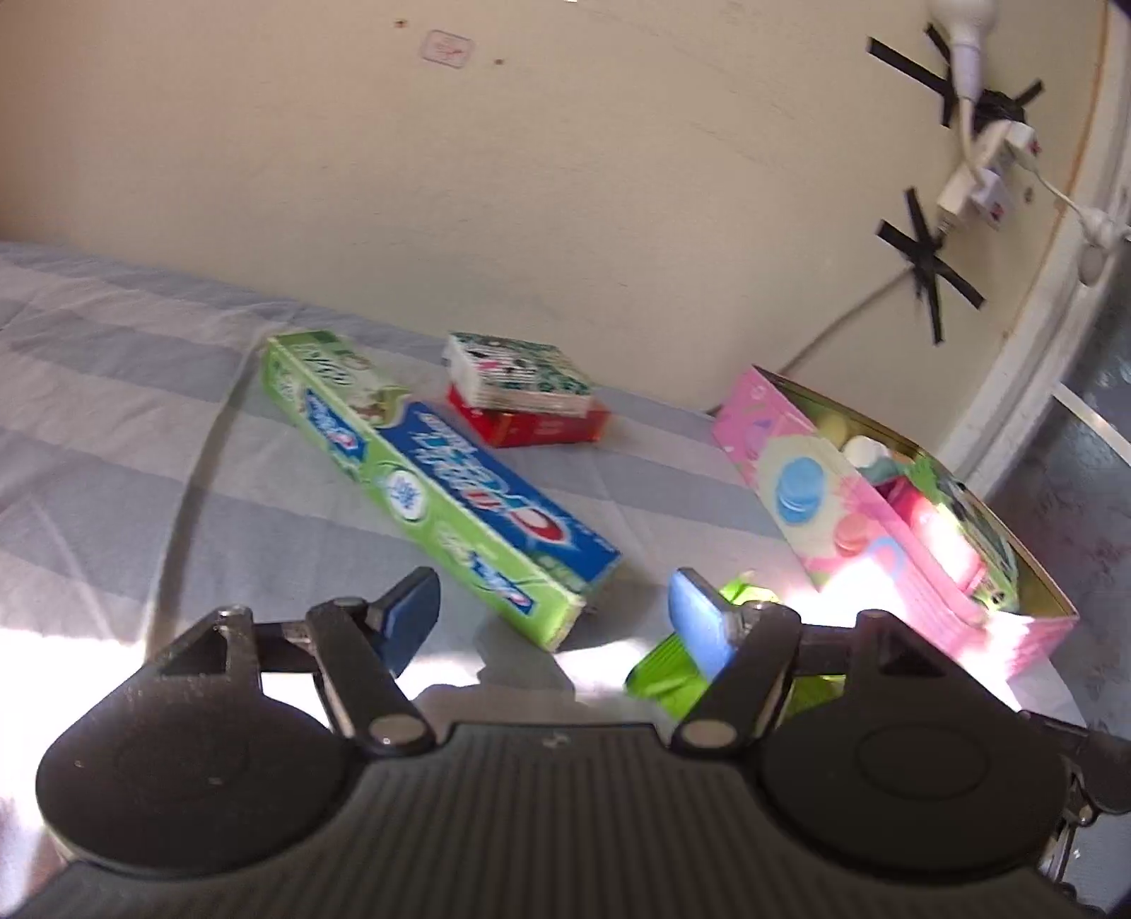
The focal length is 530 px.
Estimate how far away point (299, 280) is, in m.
0.374
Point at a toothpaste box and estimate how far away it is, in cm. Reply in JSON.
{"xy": [430, 473], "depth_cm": 20.0}
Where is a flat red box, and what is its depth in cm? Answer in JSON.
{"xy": [536, 425], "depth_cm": 30.3}
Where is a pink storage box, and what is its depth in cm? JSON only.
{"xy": [834, 509], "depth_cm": 30.4}
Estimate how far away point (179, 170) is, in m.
0.296
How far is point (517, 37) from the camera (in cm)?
29.8
